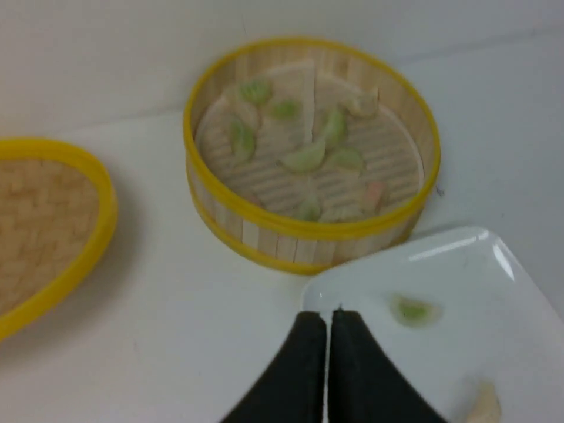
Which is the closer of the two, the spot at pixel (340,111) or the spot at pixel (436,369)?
spot at pixel (436,369)
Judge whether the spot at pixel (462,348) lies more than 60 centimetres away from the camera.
nope
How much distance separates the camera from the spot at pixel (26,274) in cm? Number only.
42.5
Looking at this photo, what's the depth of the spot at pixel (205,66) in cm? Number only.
60.2
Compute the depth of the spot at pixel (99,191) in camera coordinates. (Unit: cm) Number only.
47.7
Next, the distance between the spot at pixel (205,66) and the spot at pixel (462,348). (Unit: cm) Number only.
40.1
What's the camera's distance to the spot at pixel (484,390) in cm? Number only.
45.2
